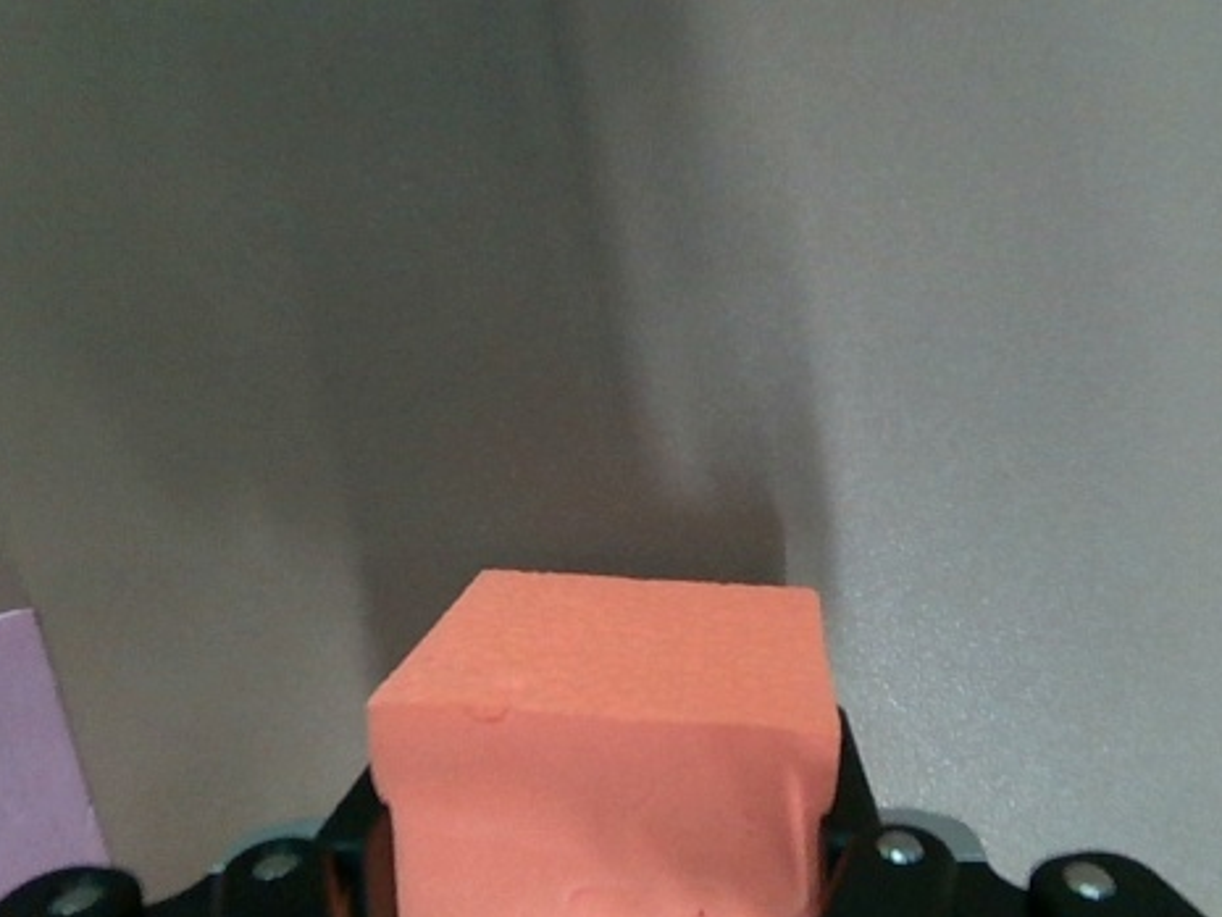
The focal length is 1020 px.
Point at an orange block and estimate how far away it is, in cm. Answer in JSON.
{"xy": [605, 750], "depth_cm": 12.5}
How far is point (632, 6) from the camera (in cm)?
19.3
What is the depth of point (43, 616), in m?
0.192
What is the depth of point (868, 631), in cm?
19.4
